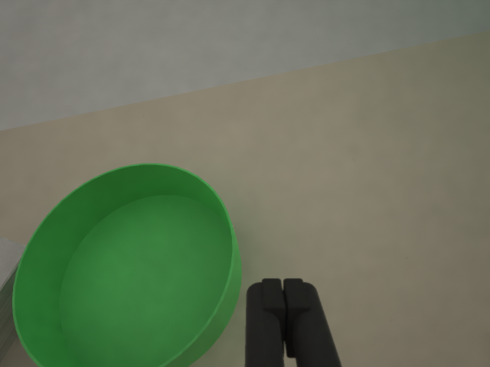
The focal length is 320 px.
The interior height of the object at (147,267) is 37 millimeters.
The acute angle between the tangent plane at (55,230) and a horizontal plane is 88°.
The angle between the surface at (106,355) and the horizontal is 0°.
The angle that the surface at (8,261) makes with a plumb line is 90°.
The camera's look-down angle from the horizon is 57°.
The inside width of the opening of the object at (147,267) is 122 millimeters.
